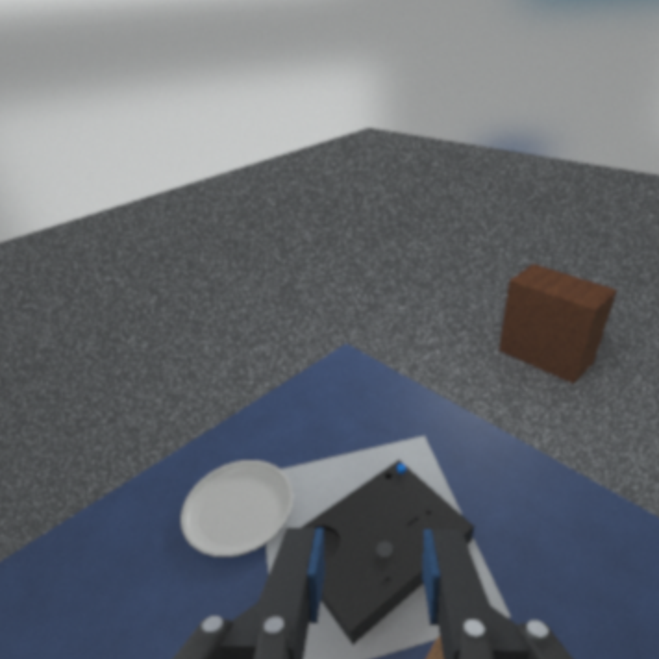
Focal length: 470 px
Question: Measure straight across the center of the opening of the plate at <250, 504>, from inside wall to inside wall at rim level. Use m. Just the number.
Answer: 0.15

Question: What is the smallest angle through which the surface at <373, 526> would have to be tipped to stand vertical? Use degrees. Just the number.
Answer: 90

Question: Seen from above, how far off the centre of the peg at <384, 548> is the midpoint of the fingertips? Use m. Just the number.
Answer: 0.21

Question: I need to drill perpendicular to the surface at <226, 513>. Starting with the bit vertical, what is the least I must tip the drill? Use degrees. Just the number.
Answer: 0

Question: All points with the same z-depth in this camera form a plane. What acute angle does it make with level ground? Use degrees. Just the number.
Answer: 56

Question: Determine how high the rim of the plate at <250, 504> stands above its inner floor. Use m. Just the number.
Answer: 0.01

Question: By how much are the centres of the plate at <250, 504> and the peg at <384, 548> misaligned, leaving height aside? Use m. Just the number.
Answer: 0.23

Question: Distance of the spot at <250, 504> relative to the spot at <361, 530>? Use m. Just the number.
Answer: 0.18

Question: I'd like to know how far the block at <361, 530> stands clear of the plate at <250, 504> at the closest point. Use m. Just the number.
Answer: 0.03

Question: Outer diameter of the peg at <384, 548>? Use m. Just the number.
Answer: 0.02

